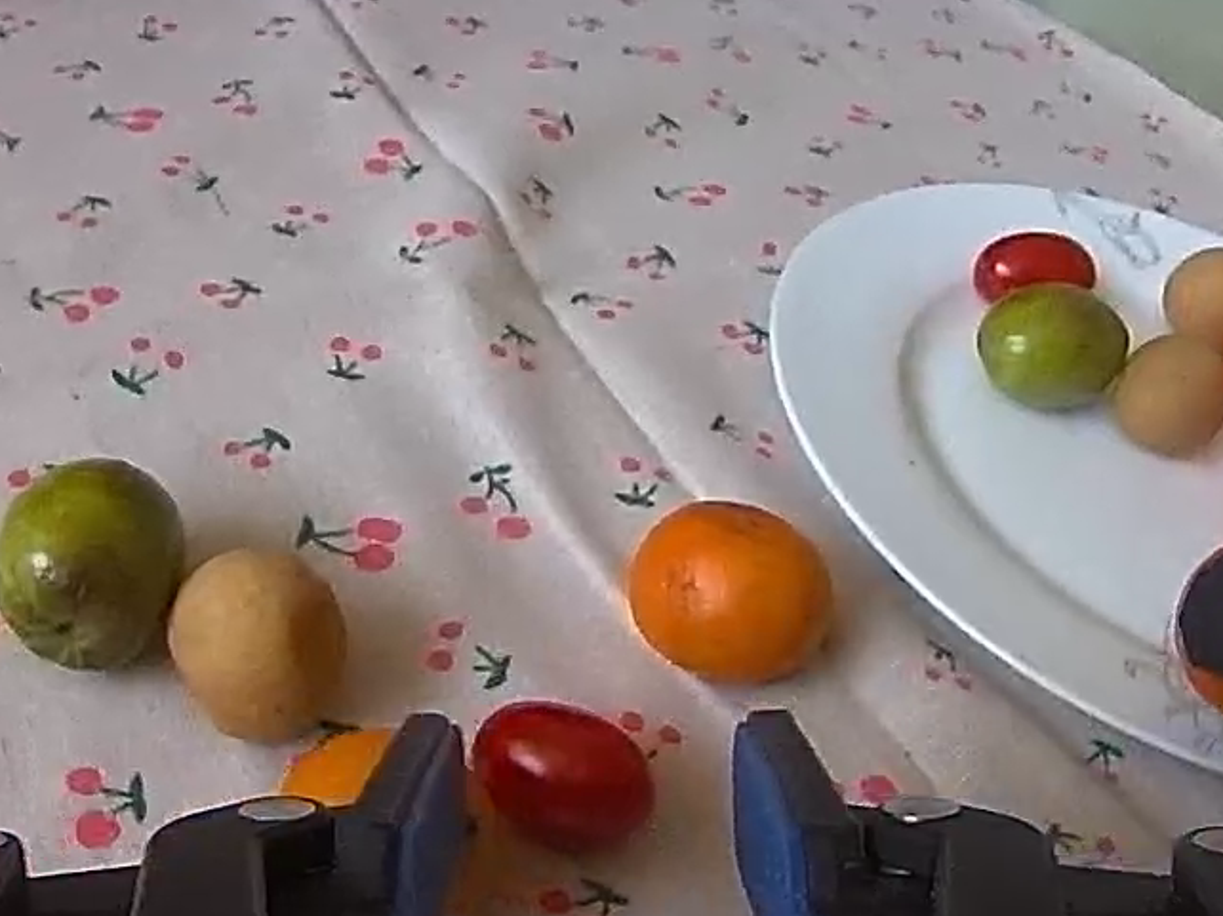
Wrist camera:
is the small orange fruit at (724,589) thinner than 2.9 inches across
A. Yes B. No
A.
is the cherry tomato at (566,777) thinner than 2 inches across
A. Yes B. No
A.
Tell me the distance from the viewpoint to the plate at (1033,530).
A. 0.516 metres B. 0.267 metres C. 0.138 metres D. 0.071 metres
B.
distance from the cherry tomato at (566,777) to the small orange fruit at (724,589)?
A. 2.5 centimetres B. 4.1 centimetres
B.
